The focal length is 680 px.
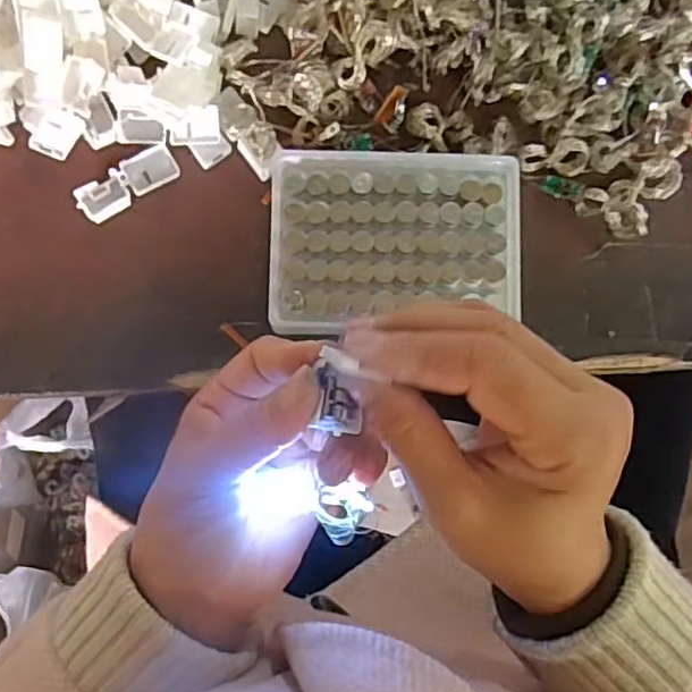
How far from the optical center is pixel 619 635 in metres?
0.239

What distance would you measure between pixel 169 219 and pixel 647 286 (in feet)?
0.887

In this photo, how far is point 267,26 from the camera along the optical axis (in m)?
0.388

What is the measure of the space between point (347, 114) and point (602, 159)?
144 millimetres

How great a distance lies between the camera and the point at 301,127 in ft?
1.246

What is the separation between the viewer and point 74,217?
1.231ft

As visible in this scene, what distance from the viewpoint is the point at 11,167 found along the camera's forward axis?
0.372 metres

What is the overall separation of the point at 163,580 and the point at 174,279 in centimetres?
17.4

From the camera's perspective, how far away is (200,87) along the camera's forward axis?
1.173 feet

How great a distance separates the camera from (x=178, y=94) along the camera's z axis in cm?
35.2

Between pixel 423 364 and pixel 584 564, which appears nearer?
pixel 423 364

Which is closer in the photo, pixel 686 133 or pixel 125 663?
pixel 125 663

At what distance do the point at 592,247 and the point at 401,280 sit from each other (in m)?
0.117

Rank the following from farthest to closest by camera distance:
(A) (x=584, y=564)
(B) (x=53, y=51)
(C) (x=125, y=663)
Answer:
(B) (x=53, y=51), (C) (x=125, y=663), (A) (x=584, y=564)

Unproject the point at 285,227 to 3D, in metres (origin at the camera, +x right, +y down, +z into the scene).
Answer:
(-0.032, -0.061, 0.359)

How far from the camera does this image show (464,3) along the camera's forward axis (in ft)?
1.196

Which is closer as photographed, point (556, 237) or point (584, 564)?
point (584, 564)

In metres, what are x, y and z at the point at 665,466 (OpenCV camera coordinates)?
(0.253, 0.097, 0.537)

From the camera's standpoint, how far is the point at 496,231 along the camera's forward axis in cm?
36.3

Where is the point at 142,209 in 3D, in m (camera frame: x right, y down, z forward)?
(-0.113, -0.075, 0.378)

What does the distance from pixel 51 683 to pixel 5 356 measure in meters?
0.177

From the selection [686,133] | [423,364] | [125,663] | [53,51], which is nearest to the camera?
[423,364]

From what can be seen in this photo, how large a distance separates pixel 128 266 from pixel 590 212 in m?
0.258
